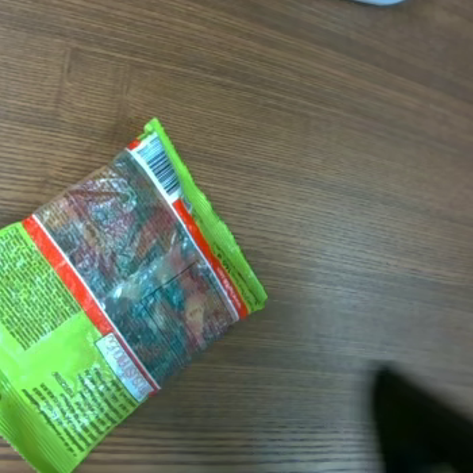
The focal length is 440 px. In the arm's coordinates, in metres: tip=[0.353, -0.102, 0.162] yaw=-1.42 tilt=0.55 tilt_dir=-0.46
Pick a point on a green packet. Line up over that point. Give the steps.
Green packet: at (72, 310)
Spot straight below the gripper: (76, 286)
Error right in the image ~ -0.002 m
Error up in the image ~ -0.014 m
Image right, in the arm's axes = (cos(yaw), sin(yaw)) = (cos(-1.42), sin(-1.42)) = (0.150, -0.989)
Image up, in the arm's axes = (-sin(yaw), cos(yaw)) = (0.989, 0.150)
Move = error right * image right + error up * image up = -0.002 * (0.150, -0.989) + (-0.014) * (0.989, 0.150) = (-0.014, 0.000) m
Goal = tip + move = (0.353, -0.102) + (-0.014, 0.000) = (0.339, -0.102) m
Distance to move = sqrt((-0.014)**2 + 0.000**2) = 0.014 m
Lined up already (within 0.02 m)? 0.014 < 0.02, so yes
